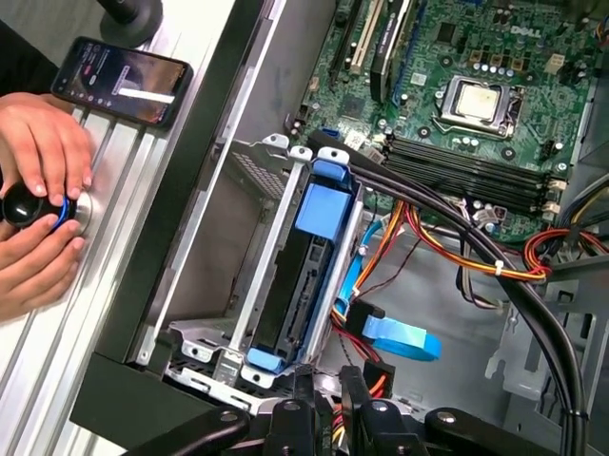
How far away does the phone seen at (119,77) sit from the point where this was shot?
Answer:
41.9 centimetres
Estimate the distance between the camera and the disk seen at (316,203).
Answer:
20.1 centimetres
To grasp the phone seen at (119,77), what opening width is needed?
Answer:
8.0 centimetres
